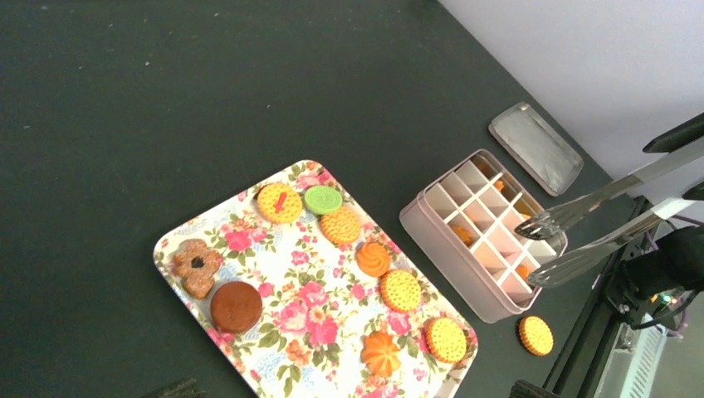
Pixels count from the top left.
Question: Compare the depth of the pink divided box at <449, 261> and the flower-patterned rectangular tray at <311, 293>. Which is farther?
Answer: pink divided box

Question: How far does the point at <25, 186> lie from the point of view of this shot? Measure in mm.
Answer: 310

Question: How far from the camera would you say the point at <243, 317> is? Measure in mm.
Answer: 309

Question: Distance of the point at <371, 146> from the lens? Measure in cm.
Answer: 52.0

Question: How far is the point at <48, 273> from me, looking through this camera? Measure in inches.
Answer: 11.2

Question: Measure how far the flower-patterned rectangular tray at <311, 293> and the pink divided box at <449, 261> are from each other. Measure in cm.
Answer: 17.4

